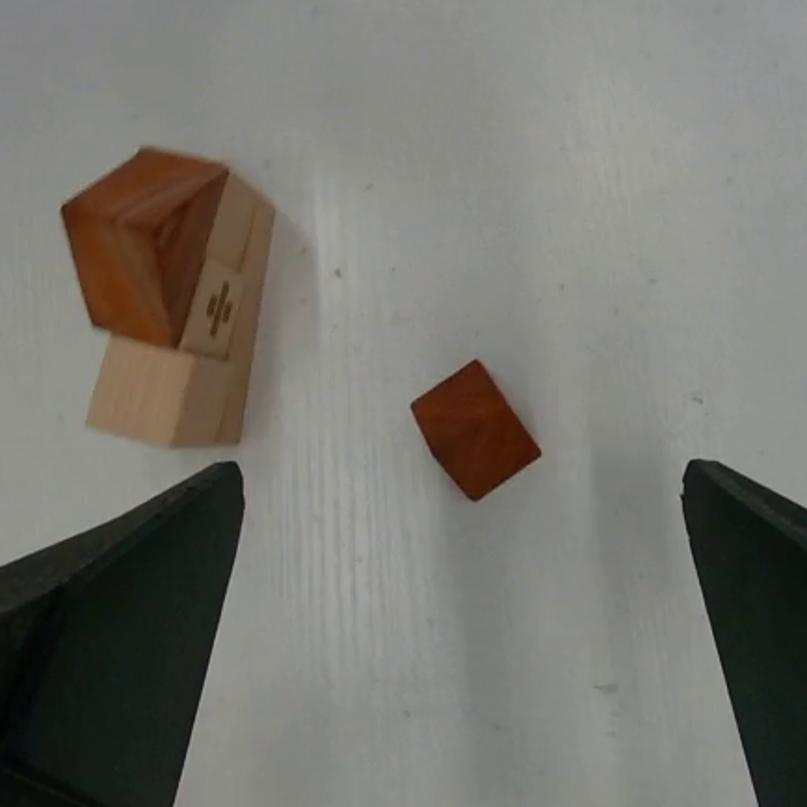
| the reddish-brown triangular block at <138, 225> side relative to gripper (left/right) | left |
| sensor-to-reddish-brown triangular block at <138, 225> distance | 196 millimeters |
